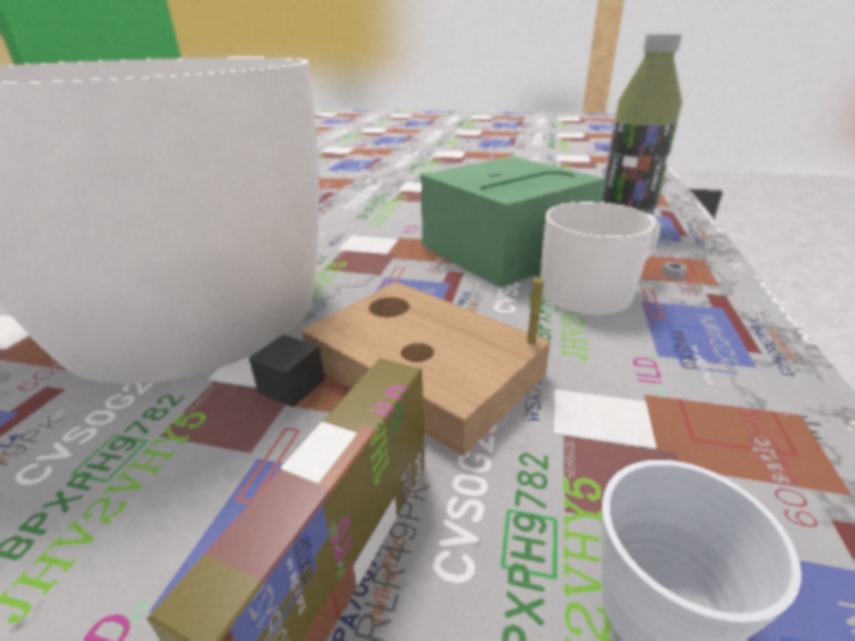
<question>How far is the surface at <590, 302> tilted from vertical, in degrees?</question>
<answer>4</answer>
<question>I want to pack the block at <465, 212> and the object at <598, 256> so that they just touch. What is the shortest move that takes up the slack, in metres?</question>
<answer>0.008</answer>
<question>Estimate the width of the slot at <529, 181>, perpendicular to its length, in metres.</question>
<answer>0.032</answer>
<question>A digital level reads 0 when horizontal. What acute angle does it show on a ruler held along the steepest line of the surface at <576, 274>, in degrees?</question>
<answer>88</answer>
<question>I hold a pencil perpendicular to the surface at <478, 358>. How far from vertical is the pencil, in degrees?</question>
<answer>0</answer>
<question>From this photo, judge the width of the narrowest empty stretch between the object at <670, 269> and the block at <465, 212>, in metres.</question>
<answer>0.064</answer>
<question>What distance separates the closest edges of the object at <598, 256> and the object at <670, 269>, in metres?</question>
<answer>0.021</answer>
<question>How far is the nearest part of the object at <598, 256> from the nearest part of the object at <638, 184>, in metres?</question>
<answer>0.093</answer>
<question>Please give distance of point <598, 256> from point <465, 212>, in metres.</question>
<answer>0.121</answer>
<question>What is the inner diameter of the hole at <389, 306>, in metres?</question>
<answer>0.028</answer>
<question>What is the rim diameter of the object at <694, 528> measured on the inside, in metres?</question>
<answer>0.051</answer>
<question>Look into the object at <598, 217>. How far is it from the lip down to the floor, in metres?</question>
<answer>0.059</answer>
